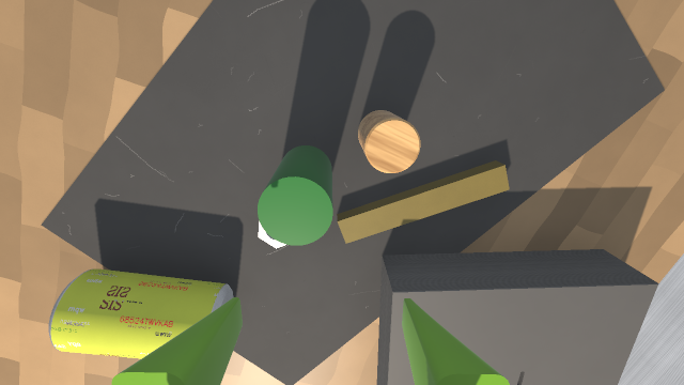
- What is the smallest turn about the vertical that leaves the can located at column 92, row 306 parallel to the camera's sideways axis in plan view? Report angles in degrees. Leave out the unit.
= 10
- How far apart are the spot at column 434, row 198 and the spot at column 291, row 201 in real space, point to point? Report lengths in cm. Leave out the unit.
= 13
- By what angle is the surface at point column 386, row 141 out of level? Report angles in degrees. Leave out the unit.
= 0
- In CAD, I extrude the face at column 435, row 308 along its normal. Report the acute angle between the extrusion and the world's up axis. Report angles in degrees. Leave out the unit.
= 0
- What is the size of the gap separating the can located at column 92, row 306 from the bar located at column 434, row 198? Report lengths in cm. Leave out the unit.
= 11
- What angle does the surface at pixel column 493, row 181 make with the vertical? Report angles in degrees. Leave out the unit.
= 90
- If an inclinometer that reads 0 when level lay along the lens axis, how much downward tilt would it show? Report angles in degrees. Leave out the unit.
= 70
